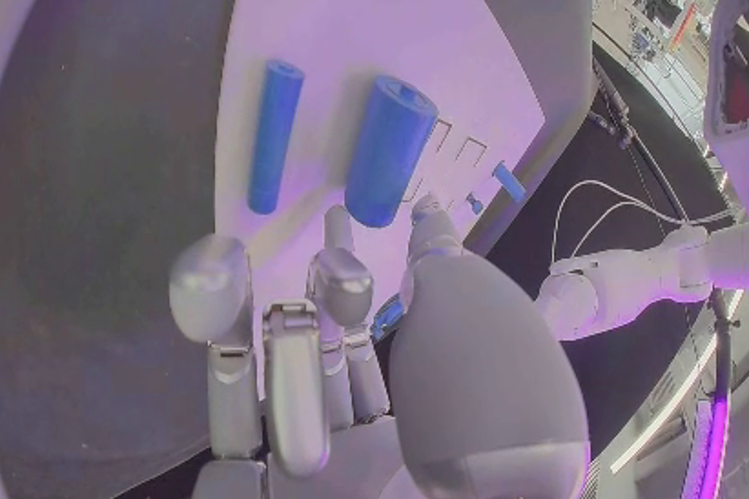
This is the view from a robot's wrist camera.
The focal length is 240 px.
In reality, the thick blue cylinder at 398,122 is 29 mm wide.
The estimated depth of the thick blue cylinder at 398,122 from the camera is 99 mm.
